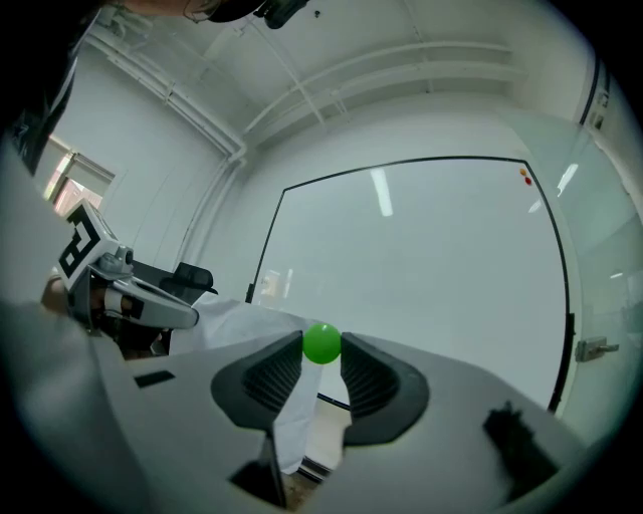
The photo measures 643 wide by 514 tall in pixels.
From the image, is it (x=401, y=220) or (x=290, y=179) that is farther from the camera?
(x=290, y=179)

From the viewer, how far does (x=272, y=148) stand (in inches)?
87.89

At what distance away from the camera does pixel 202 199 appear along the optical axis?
5.260 feet

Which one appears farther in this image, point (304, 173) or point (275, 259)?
point (304, 173)

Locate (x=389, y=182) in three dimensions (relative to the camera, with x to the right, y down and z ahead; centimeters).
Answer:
(25.2, -28.5, 51.7)

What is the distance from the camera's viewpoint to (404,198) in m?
0.466

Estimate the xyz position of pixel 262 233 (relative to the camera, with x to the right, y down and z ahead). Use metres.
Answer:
(-0.568, -0.225, 1.370)

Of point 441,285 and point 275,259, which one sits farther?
point 275,259

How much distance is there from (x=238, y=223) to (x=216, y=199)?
22.30 inches

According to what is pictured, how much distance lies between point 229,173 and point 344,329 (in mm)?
2545

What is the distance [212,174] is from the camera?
5.566 feet

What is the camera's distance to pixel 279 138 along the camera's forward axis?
86.14 inches

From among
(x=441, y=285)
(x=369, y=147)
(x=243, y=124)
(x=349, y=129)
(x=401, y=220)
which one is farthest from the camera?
(x=243, y=124)

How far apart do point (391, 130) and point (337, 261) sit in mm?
1426

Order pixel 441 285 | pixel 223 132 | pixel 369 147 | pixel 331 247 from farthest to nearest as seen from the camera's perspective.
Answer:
pixel 223 132
pixel 369 147
pixel 331 247
pixel 441 285

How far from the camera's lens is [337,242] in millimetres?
538

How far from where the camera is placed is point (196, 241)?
1.574 meters

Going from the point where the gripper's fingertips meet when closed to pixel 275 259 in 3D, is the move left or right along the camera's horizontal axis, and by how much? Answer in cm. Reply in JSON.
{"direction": "left", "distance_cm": 20.7}

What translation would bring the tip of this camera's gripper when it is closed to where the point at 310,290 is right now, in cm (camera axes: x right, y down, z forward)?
(-3.5, 6.5, 42.0)

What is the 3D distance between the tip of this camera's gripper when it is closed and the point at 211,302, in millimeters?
134

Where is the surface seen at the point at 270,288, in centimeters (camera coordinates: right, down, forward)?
(-22.5, 13.6, 62.9)

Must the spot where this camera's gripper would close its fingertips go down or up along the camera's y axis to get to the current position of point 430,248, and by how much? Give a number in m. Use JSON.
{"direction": "up", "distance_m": 0.078}

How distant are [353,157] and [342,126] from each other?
0.727 metres

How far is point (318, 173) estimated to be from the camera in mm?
1291

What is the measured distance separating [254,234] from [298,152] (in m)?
1.176

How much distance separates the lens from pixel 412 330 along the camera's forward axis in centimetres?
33.8

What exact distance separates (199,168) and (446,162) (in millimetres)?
2563
